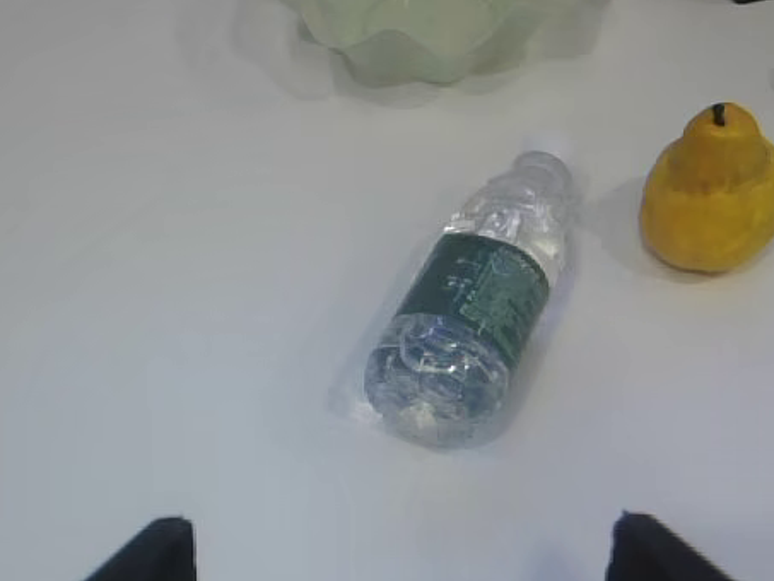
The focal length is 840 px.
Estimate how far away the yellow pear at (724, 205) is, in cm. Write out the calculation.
True size ≈ 6.7 cm
Edges: (665, 150), (767, 244)
Apparent size = √((767 − 665)² + (244 − 150)²) = 139 px
Distance = focal length × true size / apparent size = 840 × 6.7 / 139 = 40.5 cm
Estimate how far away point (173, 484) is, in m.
0.379
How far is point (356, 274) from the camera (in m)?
0.447
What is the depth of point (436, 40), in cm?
56.4
